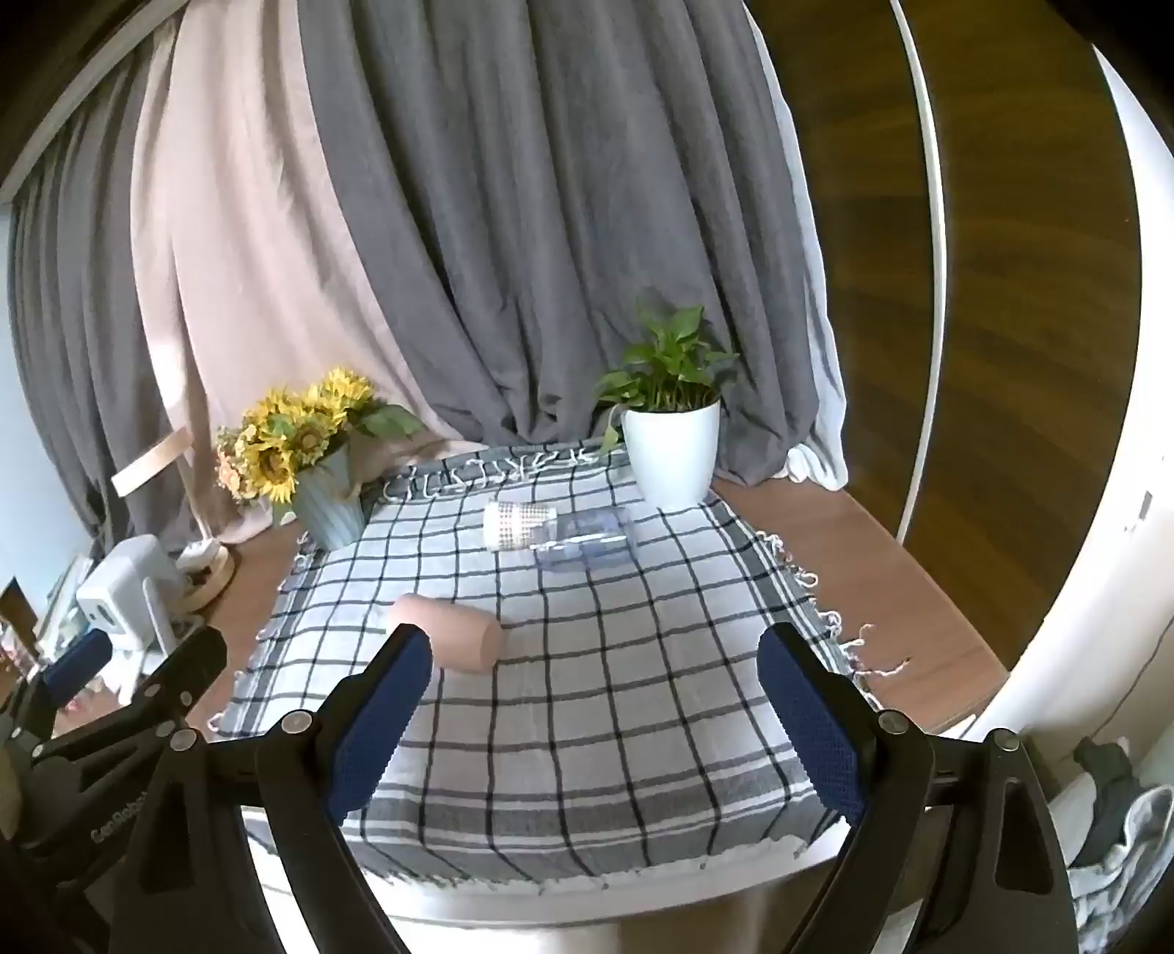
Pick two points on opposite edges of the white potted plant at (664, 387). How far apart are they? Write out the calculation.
Real size ≈ 27.2 cm
Opposite edges: (642, 496), (680, 309)
Apparent size = √((680 - 642)² + (496 - 309)²) = 191 px
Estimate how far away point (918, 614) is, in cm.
40.1
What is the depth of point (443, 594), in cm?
53.9
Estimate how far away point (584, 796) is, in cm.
30.5
